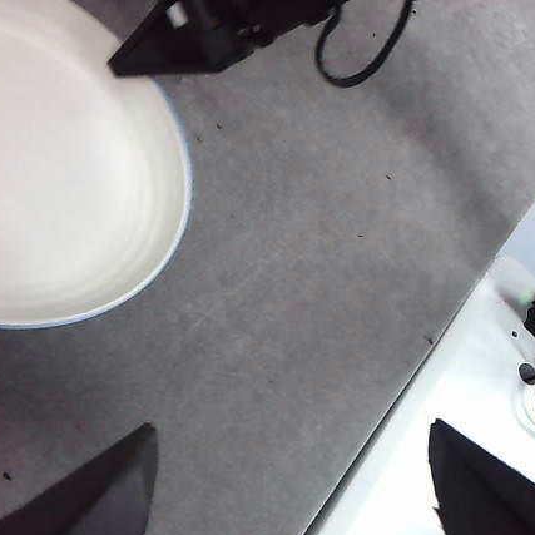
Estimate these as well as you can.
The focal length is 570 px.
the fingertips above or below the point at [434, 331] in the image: below
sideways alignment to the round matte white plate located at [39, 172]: 14 centimetres to the left
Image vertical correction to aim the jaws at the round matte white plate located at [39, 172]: up
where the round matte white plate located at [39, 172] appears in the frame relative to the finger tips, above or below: above
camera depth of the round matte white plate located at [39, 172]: 31 centimetres
